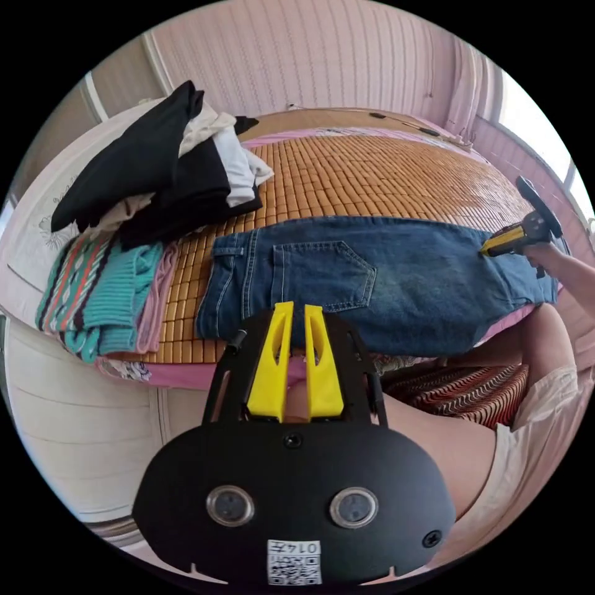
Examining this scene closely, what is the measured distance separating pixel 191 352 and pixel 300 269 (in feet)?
0.960

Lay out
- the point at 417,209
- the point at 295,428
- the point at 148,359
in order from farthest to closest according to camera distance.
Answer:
the point at 417,209, the point at 148,359, the point at 295,428

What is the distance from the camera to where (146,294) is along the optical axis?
319mm

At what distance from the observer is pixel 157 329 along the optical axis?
0.339m

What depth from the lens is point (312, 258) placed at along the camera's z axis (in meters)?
0.319

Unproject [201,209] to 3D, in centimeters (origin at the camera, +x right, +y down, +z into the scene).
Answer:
(-20.9, -19.8, 30.4)

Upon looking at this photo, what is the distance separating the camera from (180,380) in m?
0.348

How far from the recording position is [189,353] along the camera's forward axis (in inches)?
12.90

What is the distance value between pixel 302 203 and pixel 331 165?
29.1 cm

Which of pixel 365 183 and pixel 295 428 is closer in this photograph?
pixel 295 428

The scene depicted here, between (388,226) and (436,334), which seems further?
(388,226)

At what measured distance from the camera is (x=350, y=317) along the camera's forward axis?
27.2 cm

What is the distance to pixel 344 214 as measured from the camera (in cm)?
43.2

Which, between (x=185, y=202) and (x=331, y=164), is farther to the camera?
(x=331, y=164)

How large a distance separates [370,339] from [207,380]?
35.8 centimetres

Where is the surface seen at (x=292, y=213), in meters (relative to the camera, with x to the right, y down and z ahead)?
(-0.018, -0.246, 0.446)

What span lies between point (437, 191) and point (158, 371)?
112.8 centimetres

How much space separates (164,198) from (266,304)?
11.46 inches

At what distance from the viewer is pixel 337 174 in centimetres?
52.2

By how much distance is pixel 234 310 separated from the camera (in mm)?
283

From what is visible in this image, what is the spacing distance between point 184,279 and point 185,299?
0.061 metres

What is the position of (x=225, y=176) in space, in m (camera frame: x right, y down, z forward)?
(-0.152, -0.260, 0.285)

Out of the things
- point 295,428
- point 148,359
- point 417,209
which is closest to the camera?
point 295,428
